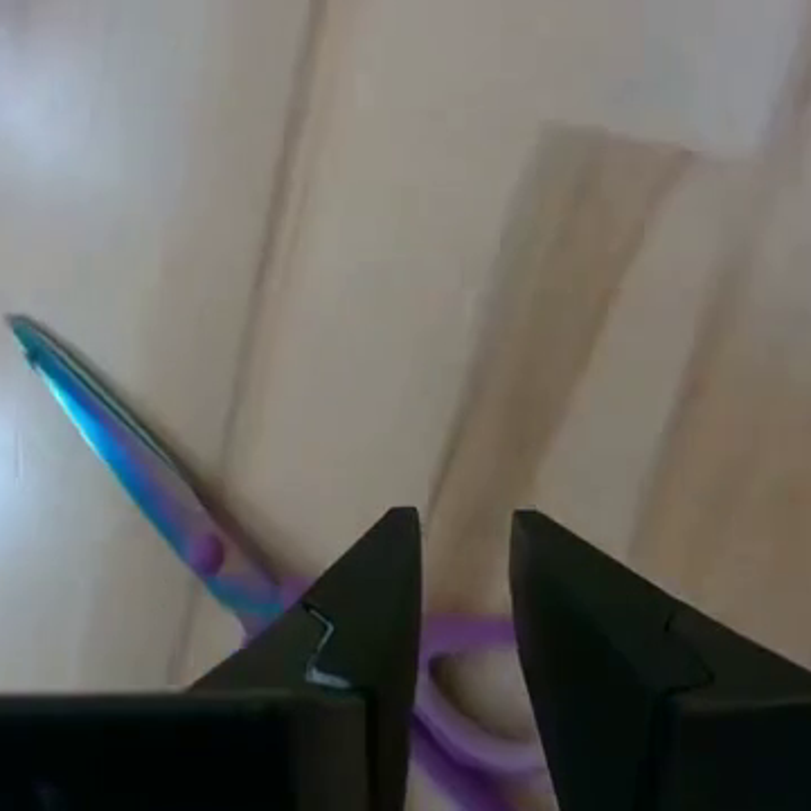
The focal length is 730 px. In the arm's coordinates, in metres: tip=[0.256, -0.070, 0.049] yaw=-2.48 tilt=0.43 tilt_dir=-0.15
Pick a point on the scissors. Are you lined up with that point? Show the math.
Scissors: at (474, 762)
Spot straight below the gripper: (514, 494)
Gap right in the picture: about -0.008 m
Gap up in the picture: about -0.057 m
Picture right, in the arm's axes = (cos(yaw), sin(yaw)) = (cos(-2.48), sin(-2.48)) = (-0.789, -0.614)
Picture up, in the arm's axes = (-sin(yaw), cos(yaw)) = (0.614, -0.789)
Move = gap right * picture right + gap up * picture up = -0.008 * (-0.789, -0.614) + (-0.057) * (0.614, -0.789) = (-0.029, 0.050) m
Target = tip + move = (0.256, -0.070) + (-0.029, 0.050) = (0.227, -0.020) m
Distance to move = sqrt((-0.029)^2 + 0.050^2) = 0.058 m
Lined up (within 0.02 m)? 0.058 >= 0.02, so no
